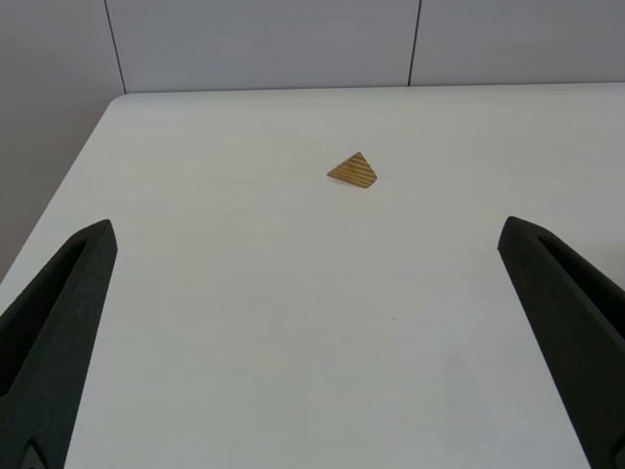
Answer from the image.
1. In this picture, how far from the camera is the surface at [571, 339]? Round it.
I'd estimate 10 cm.
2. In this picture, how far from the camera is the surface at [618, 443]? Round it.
I'd estimate 8 cm.
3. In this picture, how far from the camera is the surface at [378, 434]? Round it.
I'd estimate 31 cm.
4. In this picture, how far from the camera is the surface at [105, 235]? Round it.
I'd estimate 11 cm.
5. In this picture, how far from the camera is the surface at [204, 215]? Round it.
I'd estimate 49 cm.
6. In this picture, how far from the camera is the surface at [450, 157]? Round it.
I'd estimate 58 cm.
